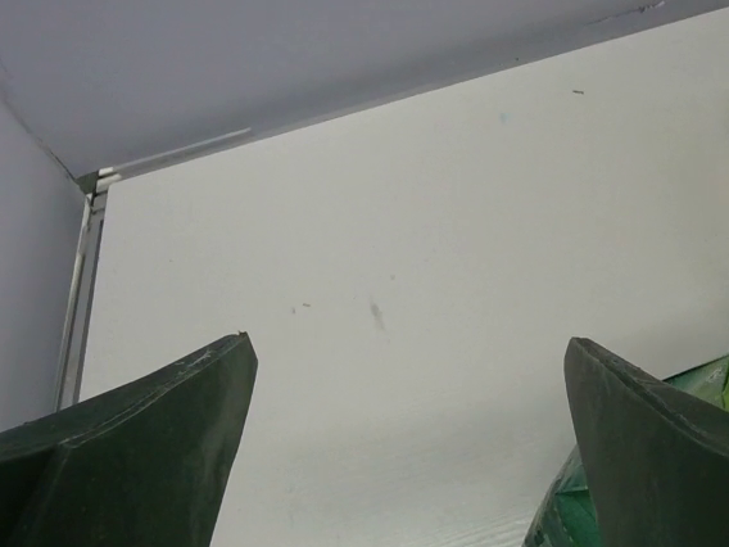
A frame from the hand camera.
Straight-line distance, the spot at pixel (394, 103) to the spot at pixel (530, 468)?
A. 59.6 cm
B. 120.0 cm
C. 42.0 cm
D. 84.5 cm
C
Give me the range from the camera to the spot at pixel (471, 417).
A. 40.2 cm
B. 159.3 cm
C. 63.6 cm
D. 100.6 cm
A
How much further away from here is the spot at pixel (225, 248) than the spot at pixel (530, 468)?
A. 11.4 cm
B. 6.7 cm
C. 32.7 cm
D. 19.3 cm
D
The spot at pixel (238, 221) is how far from the camera?
A. 58.1 cm
B. 107.1 cm
A
